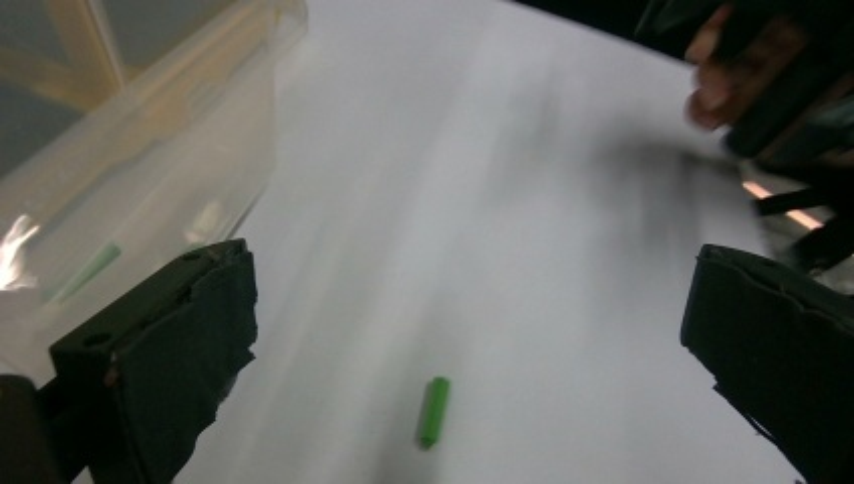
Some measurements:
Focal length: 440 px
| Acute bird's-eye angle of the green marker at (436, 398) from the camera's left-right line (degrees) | 77 |
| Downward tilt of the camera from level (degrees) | 52 |
